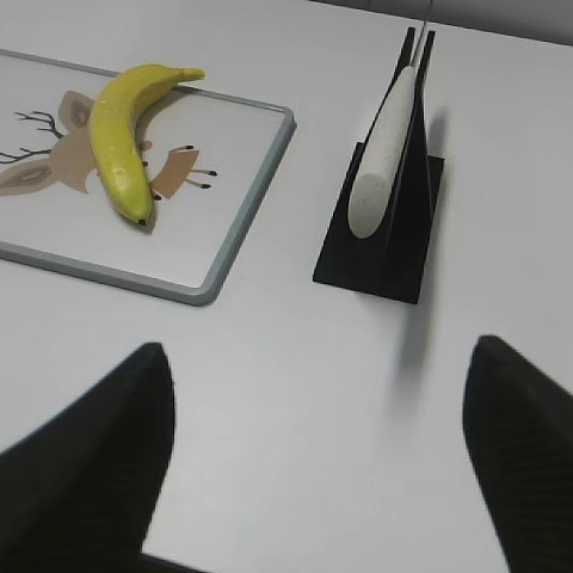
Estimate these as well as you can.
The camera depth at the banana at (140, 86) is 49.5 cm.
To reach the banana, the hand has to go left.
In the tool frame, the up-or-down offset from the tool line to the banana is 0.5 cm up.
